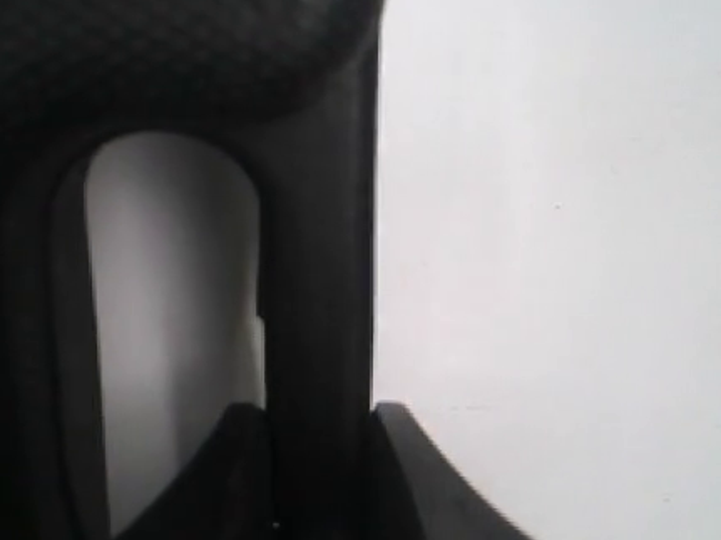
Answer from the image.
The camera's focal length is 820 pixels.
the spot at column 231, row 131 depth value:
0.099 m
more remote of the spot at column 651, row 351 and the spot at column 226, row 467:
the spot at column 651, row 351
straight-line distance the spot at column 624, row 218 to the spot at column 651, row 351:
0.031 m
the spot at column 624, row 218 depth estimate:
0.170 m
